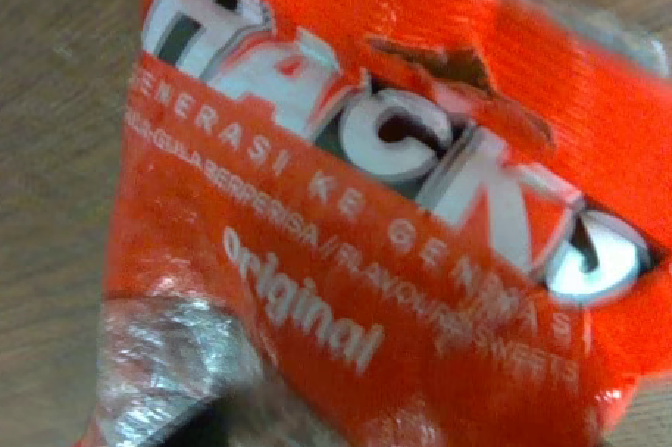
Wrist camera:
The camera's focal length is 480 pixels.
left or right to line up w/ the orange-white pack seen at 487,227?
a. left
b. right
b. right
